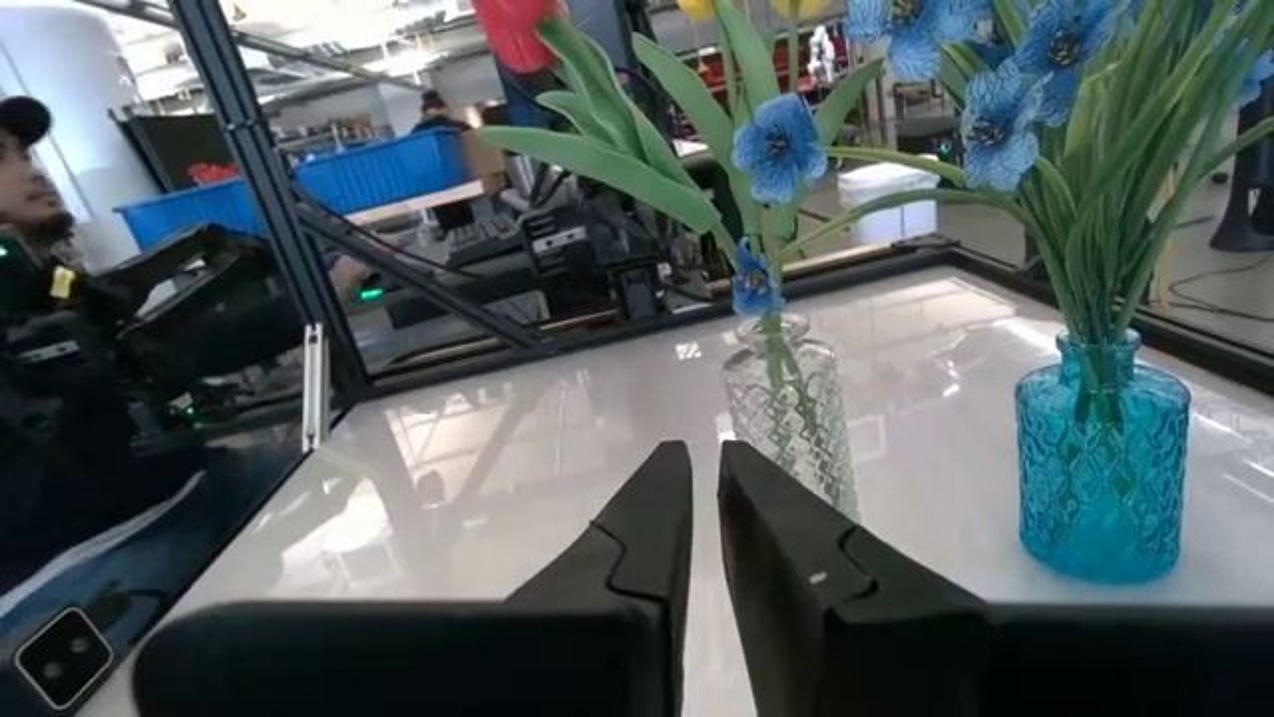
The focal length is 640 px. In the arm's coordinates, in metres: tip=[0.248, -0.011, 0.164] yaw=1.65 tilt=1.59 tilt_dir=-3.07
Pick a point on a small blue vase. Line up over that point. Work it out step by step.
Small blue vase: pixel (1103, 407)
Spot straight below the gripper: below the picture
Error right in the picture ≈ 0.166 m
Error up in the picture ≈ 0.151 m
Picture right, in the arm's axes = (cos(yaw), sin(yaw)) = (cos(1.65), sin(1.65)) = (-0.079, 0.997)
Picture up, in the arm's axes = (-sin(yaw), cos(yaw)) = (-0.997, -0.079)
Move = error right · picture right + error up · picture up = 0.166 · (-0.079, 0.997) + 0.151 · (-0.997, -0.079) = (-0.164, 0.154) m
Goal = tip + move = (0.248, -0.011) + (-0.164, 0.154) = (0.084, 0.143) m
Distance to move = √((-0.164)² + 0.154²) = 0.225 m
Lined up to begin with (within 0.02 m)? 0.225 ≥ 0.02, so no
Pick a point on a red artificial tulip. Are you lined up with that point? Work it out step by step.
Red artificial tulip: pixel (510, 38)
Spot straight below the gripper: below the picture
Error right in the picture ≈ -0.050 m
Error up in the picture ≈ 0.240 m
Picture right, in the arm's axes = (cos(yaw), sin(yaw)) = (cos(1.65), sin(1.65)) = (-0.079, 0.997)
Picture up, in the arm's axes = (-sin(yaw), cos(yaw)) = (-0.997, -0.079)
Move = error right · picture right + error up · picture up = -0.050 · (-0.079, 0.997) + 0.240 · (-0.997, -0.079) = (-0.235, -0.069) m
Goal = tip + move = (0.248, -0.011) + (-0.235, -0.069) = (0.013, -0.080) m
Distance to move = √((-0.235)² + (-0.069)²) = 0.245 m
Lined up (within 0.02 m)? 0.245 ≥ 0.02, so no
